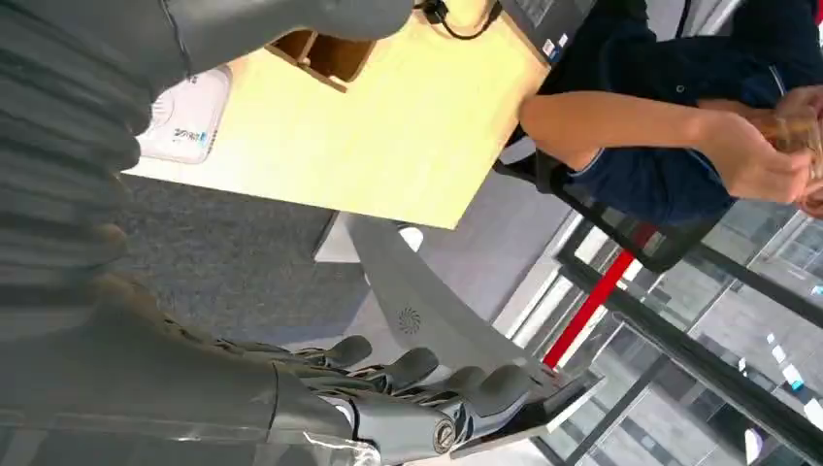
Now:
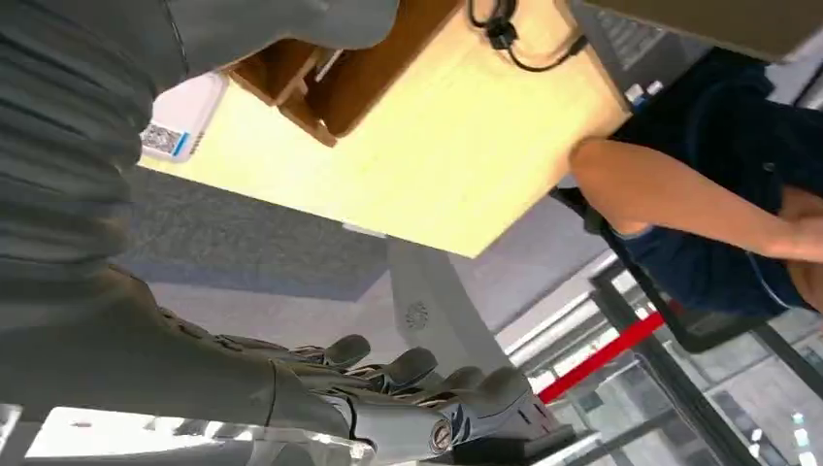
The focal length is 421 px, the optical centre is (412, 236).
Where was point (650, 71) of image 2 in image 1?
[556, 25]
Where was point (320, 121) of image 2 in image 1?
[330, 74]
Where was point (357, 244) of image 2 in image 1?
[332, 275]
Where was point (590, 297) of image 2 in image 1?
[560, 274]
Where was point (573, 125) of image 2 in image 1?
[507, 85]
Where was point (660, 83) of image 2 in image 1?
[566, 36]
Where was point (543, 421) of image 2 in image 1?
[554, 382]
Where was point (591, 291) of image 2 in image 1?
[559, 268]
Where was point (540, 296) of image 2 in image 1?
[515, 286]
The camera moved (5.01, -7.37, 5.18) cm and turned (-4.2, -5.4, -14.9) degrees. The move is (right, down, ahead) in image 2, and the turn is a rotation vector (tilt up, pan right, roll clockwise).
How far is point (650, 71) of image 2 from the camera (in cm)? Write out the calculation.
Same point in image 1: (556, 25)
Lens distortion: small
With the camera's turn undone = (556, 25) rotated by (4.2, 5.4, 14.9) degrees = (667, 29)
Parallax in y = 29 − 71 = -42 px
Pixels from centre = 29 − 236 = -207 px
Depth = (focal length × move down − pixels from centre × move ahead) / parallax = (421 × (-7.37) − (-207) × 5.18) / (-42) = (-3102.77 − (-1072.26)) / (-42) = -2030.51 / (-42) = 48.3 cm
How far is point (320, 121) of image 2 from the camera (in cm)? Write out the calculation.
Same point in image 1: (330, 74)
Lens distortion: small
With the camera's turn undone = (330, 74) rotated by (4.2, 5.4, 14.9) degrees = (417, 28)
Parallax in x = 417 − 320 = 97 px
Pixels from centre = 417 − 412 = 5 px
Depth = (focal length × move right − pixels from centre × move ahead) / parallax = (421 × 5.01 − 5 × 5.18) / 97 = (2109.21 − 25.9) / 97 = 2083.31 / 97 = 21.5 cm
